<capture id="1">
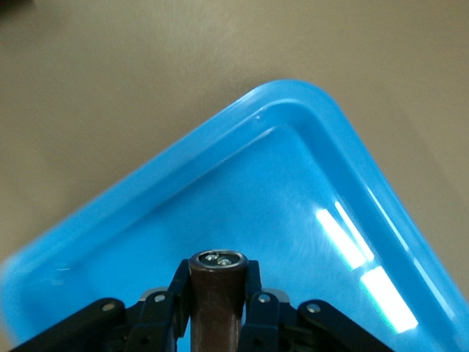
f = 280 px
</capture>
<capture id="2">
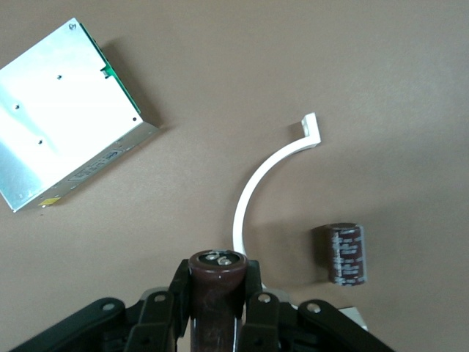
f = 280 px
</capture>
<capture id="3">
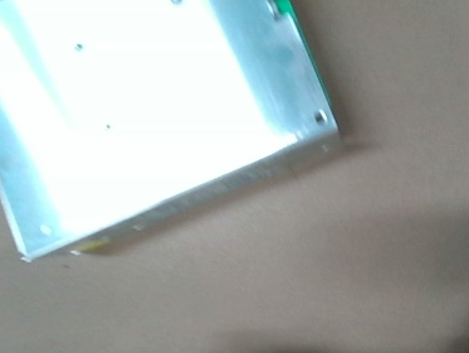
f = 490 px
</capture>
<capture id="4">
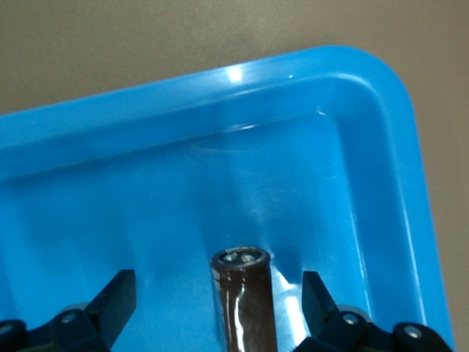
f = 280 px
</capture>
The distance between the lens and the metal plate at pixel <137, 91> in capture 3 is 0.188 m.
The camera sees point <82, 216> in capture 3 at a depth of 0.192 m.
